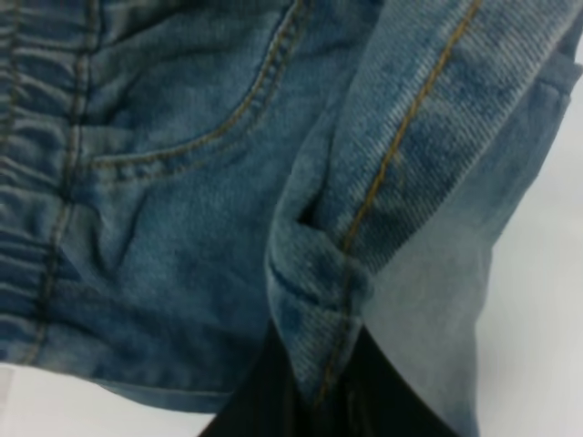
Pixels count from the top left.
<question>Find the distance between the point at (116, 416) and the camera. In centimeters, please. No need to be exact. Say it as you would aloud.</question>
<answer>Twenty-six centimetres</answer>
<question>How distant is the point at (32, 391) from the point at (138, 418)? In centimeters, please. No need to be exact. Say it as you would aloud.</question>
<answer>Five centimetres</answer>
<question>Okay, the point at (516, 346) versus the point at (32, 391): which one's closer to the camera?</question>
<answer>The point at (32, 391)</answer>
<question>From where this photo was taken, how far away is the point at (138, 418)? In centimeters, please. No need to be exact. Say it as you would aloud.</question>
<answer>Twenty-six centimetres</answer>
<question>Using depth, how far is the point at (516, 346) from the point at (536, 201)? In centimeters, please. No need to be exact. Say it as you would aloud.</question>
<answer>Nine centimetres</answer>
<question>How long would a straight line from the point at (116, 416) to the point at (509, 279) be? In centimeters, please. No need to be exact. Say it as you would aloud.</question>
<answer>Twenty-two centimetres</answer>
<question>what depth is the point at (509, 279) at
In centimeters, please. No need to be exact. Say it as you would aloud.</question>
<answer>Thirty-one centimetres</answer>
